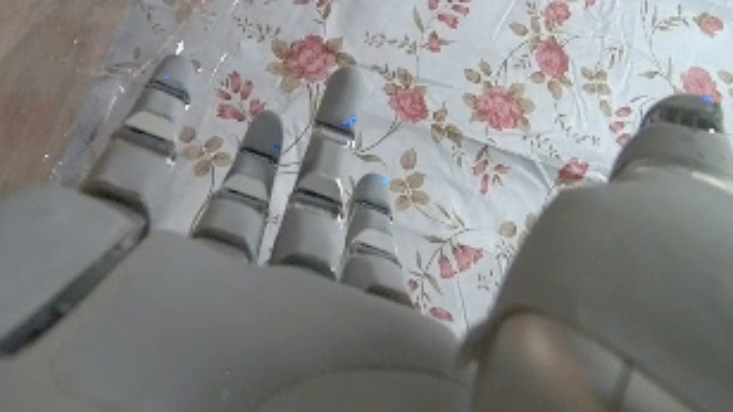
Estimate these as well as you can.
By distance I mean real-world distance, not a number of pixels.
distance from the spot at pixel x=227, y=67 to the spot at pixel x=74, y=60 is roughly 16.7 cm
distance from the spot at pixel x=65, y=117 to the spot at pixel x=291, y=146 is roughly 22.6 cm
distance from the spot at pixel x=120, y=36 to the spot at pixel x=717, y=63 is roughly 79.2 cm
Measured from the camera, the closer of the spot at pixel x=74, y=60 and the spot at pixel x=291, y=146 is the spot at pixel x=74, y=60.
